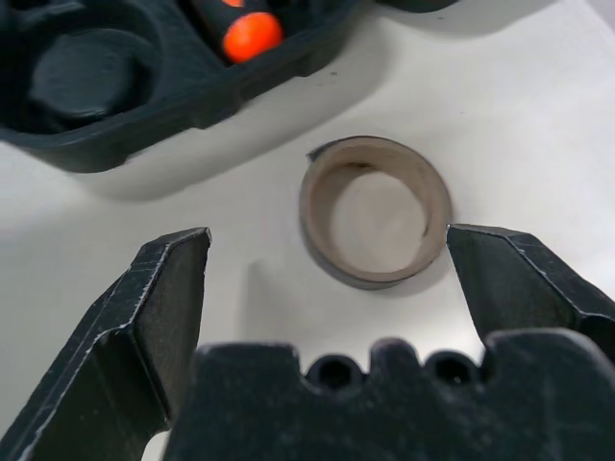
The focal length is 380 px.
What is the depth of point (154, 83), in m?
0.136
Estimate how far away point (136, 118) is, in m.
0.119
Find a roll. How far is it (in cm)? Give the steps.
Position in the image: (374, 210)
Endpoints: (300, 213), (452, 213)
Span in pixels = 452 - 300 = 152 px
Actual span ~ 5.6 cm
Depth = focal length * actual span / span in pixels = 380 * 5.6 / 152 = 14.0 cm
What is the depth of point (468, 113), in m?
0.157
